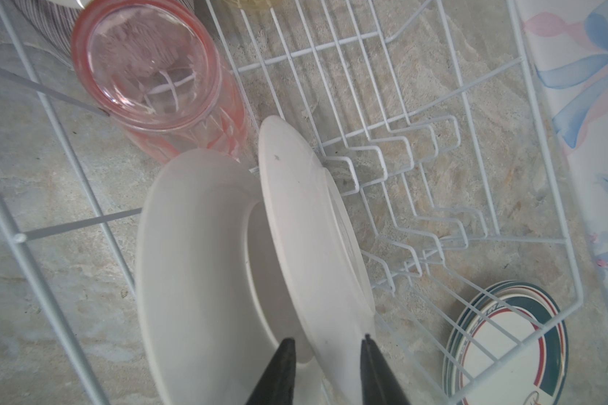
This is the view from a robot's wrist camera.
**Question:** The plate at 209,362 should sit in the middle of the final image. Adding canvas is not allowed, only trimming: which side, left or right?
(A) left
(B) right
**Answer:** (B)

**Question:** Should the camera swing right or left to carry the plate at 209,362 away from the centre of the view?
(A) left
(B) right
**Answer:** (B)

